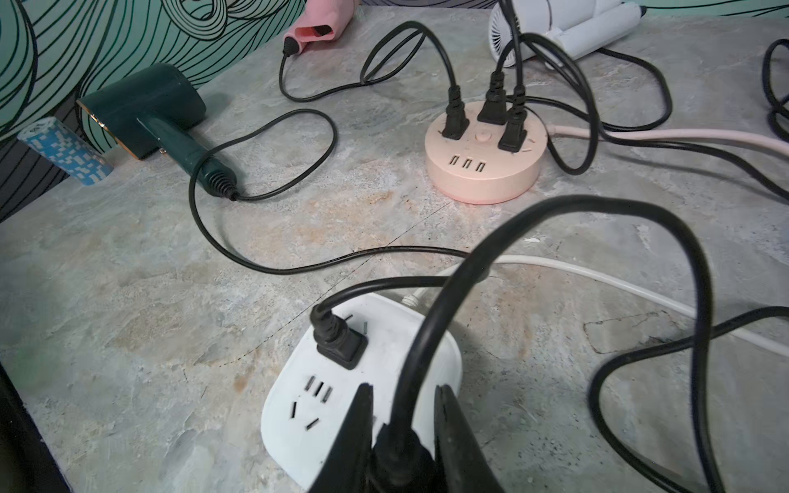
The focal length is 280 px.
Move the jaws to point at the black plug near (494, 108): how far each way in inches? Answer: right by 3.3 / up by 3.1
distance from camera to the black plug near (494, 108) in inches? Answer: 9.9
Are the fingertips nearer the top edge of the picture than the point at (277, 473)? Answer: yes
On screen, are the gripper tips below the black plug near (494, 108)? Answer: yes
